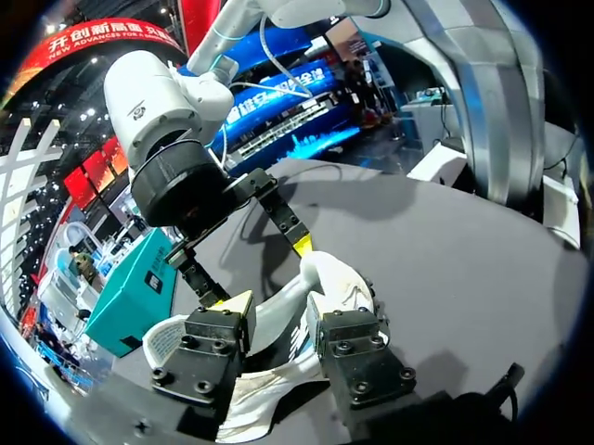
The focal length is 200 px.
Query: Work out how far the spot at pixel <241, 161> is from the camera's viewpoint. [cm]
Result: The spot at pixel <241, 161> appears at a camera distance of 224.4cm.
Query: Camera distance of the spot at pixel <375, 81>? [cm]
Result: By my estimate, the spot at pixel <375, 81> is 173.2cm from the camera.
Query: Is the spot at pixel <271, 338> nearer to the point the photo was taken from than the spot at pixel <247, 310>?
Result: No
Query: Depth check: which is nearer the camera, the spot at pixel <135, 177> or the spot at pixel <360, 349>?
Result: Between the spot at pixel <135, 177> and the spot at pixel <360, 349>, the one closer to the camera is the spot at pixel <360, 349>.
Query: Is it more than 70cm from the camera to the spot at pixel <362, 206>?
Result: No
Query: Distance of the spot at pixel <360, 349> relative to the spot at pixel <247, 310>? [cm]
Result: The distance separating the spot at pixel <247, 310> and the spot at pixel <360, 349> is roughly 5.8cm.
